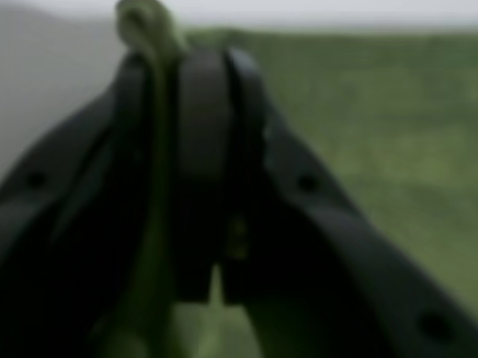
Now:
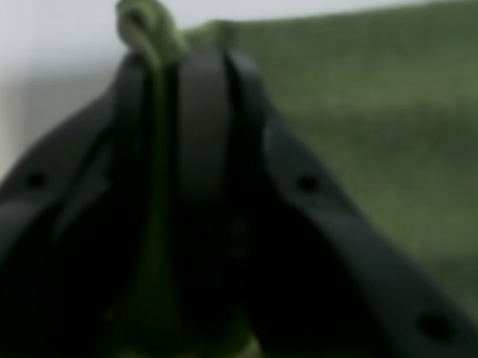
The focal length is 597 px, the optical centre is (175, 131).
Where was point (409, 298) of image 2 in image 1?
on the gripper
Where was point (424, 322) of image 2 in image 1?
on the gripper
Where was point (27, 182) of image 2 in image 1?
on the gripper
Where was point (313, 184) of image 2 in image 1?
on the gripper
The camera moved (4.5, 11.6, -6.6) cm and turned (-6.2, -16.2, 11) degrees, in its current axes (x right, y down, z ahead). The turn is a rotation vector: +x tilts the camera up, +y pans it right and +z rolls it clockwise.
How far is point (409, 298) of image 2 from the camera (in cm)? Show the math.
In image 1: it moves with the camera, so can't triangulate
Depth by eye ≈ 6.5 cm
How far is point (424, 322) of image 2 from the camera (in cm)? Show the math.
In image 1: it moves with the camera, so can't triangulate
Depth by eye ≈ 6.3 cm
